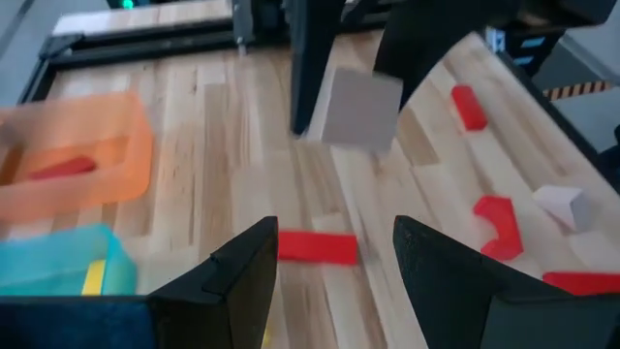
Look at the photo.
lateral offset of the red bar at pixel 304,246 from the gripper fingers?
1.9cm left
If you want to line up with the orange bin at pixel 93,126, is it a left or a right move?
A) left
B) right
A
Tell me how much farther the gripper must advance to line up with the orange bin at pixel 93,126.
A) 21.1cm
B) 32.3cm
B
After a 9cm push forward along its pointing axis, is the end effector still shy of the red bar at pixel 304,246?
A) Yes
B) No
A
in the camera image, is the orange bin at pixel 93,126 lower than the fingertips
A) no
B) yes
A
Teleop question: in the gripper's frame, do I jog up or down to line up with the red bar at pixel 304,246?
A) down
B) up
A
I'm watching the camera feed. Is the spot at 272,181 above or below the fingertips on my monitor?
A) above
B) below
A
